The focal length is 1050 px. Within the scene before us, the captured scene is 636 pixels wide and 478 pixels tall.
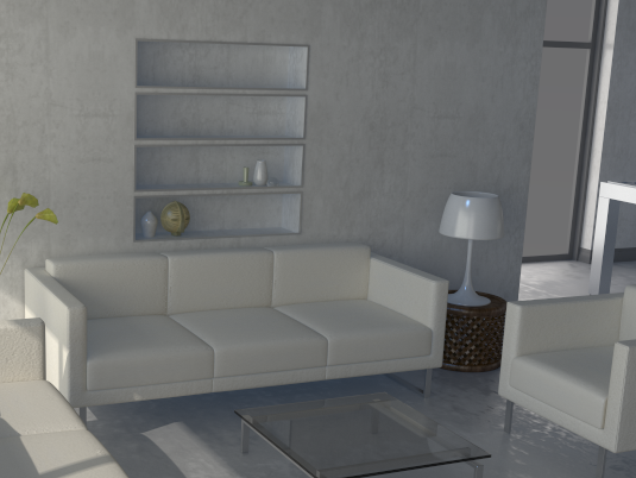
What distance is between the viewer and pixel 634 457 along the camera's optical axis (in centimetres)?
458

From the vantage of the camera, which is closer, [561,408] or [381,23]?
[561,408]

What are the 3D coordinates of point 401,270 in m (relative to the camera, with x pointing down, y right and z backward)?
(0.16, 0.42, -5.35)

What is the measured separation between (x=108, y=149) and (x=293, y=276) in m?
1.13

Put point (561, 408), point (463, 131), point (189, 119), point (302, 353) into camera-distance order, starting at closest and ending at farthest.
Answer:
point (561, 408), point (302, 353), point (189, 119), point (463, 131)

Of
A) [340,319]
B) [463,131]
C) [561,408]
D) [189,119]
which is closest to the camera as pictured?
[561,408]

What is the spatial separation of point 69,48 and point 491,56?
2398mm

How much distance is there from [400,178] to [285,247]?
0.86 metres

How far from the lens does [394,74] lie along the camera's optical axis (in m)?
5.74

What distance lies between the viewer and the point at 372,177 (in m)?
5.80

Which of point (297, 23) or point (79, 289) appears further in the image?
point (297, 23)

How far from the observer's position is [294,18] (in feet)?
17.7

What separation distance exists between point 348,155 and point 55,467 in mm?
2943

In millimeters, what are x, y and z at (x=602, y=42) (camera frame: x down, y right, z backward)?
(-1555, 2248, -8624)

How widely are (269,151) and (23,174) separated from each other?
4.57 feet

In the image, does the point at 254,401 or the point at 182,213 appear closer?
the point at 254,401

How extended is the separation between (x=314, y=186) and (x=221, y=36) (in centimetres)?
94

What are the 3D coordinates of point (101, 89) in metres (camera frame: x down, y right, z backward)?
(-0.71, -1.03, -5.00)

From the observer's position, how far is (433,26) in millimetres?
5798

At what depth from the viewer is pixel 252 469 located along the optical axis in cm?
421

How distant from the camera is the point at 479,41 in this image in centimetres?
596

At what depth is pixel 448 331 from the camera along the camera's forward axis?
5666 mm

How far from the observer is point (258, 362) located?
4698mm
